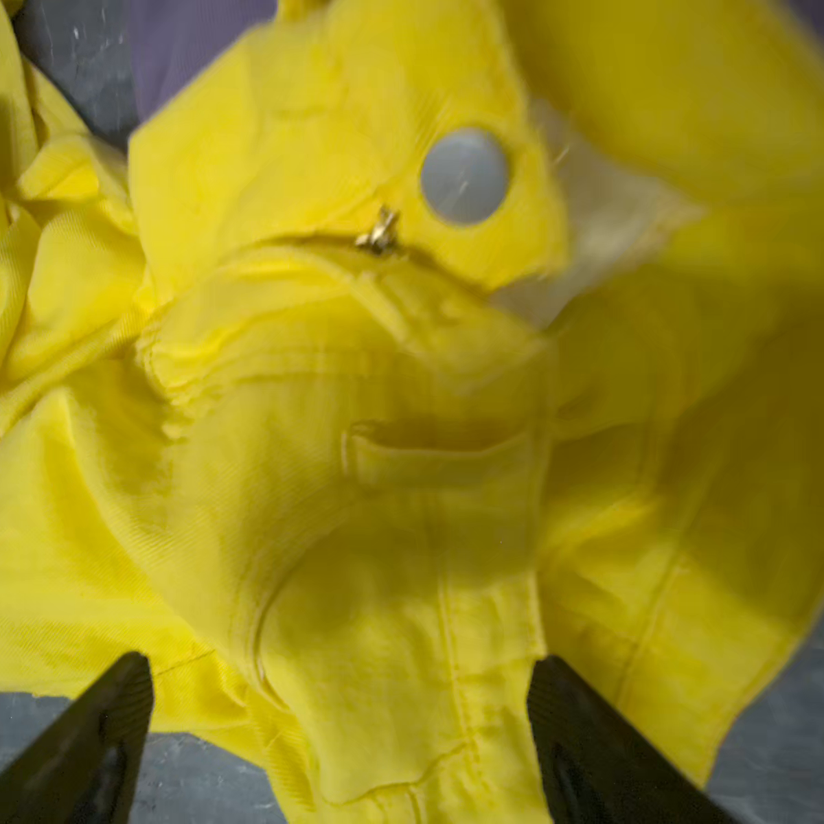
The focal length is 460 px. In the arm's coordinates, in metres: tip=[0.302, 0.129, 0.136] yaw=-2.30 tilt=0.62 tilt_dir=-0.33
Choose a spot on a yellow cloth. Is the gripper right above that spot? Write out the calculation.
Yellow cloth: pixel (277, 459)
Spot straight below the gripper: (383, 622)
Offset right in the image ≈ -0.030 m
Offset up in the image ≈ 0.041 m
Image right, in the arm's axes = (cos(yaw), sin(yaw)) = (cos(-2.30), sin(-2.30)) = (-0.666, -0.746)
Image up, in the arm's axes = (-sin(yaw), cos(yaw)) = (0.746, -0.666)
Move = offset right · image right + offset up · image up = -0.030 · (-0.666, -0.746) + 0.041 · (0.746, -0.666) = (0.051, -0.005) m
New position = tip + move = (0.302, 0.129) + (0.051, -0.005) = (0.353, 0.124) m
Distance to move = √(0.051² + (-0.005)²) = 0.051 m
Lined up (within 0.02 m)? 0.051 ≥ 0.02, so no
